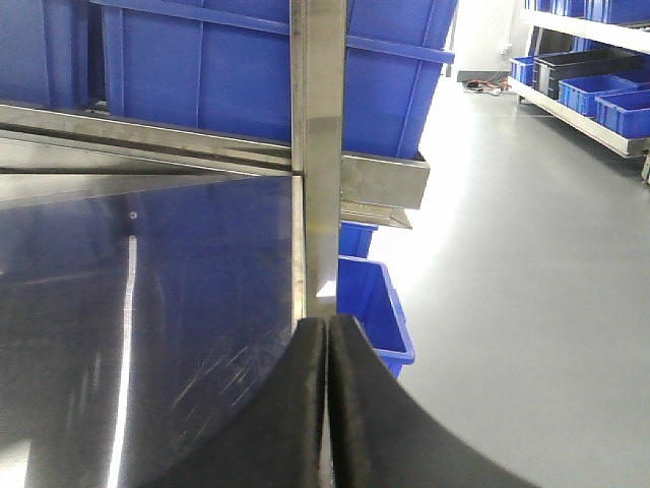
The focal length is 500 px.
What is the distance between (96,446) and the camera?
0.267 m

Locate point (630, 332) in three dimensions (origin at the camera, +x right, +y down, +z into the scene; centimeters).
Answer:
(98.1, 34.1, 164.1)

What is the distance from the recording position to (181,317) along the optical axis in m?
0.372

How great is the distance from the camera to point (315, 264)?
706mm

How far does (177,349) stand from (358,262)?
915 mm

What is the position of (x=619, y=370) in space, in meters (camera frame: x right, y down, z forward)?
(0.853, 0.417, 1.480)

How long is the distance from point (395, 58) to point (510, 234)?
173.3 cm

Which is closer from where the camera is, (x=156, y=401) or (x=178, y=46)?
(x=156, y=401)

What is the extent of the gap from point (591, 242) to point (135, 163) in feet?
6.838

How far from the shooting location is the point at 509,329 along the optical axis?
1.644 metres

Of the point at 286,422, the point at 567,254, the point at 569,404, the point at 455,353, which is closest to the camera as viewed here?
the point at 286,422

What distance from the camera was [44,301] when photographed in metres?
0.382

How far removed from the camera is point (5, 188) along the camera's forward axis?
58.2cm

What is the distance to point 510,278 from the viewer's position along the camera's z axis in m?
1.928

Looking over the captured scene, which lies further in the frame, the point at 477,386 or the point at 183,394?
the point at 477,386

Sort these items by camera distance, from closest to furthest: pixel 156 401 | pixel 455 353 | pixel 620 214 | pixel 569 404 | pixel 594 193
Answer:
pixel 156 401 < pixel 569 404 < pixel 455 353 < pixel 620 214 < pixel 594 193

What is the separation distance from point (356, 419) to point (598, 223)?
260.5cm

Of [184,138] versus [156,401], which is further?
[184,138]

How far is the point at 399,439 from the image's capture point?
6.9 cm

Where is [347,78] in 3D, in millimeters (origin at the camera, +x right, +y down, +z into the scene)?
(31, -207, 703)

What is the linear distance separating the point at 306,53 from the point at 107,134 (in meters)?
0.290

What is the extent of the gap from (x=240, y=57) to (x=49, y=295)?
416 millimetres

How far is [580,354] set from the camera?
60.74 inches
